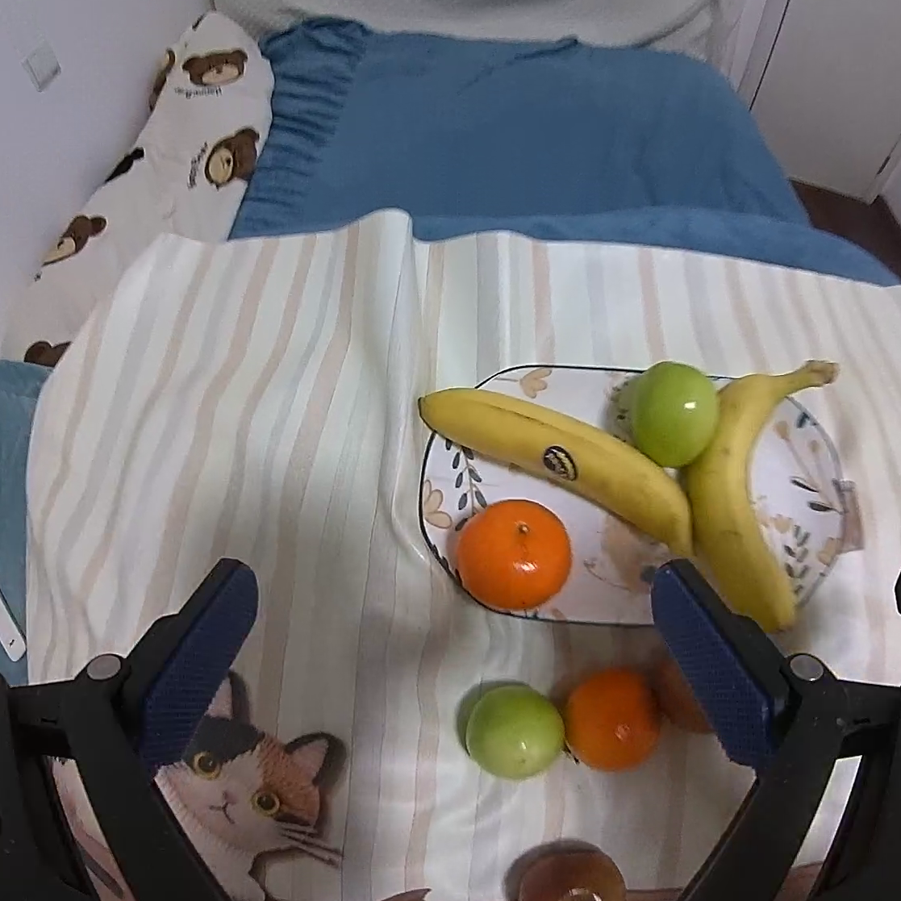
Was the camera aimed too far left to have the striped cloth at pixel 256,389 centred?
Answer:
no
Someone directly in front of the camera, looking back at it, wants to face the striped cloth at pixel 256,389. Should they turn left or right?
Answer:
right
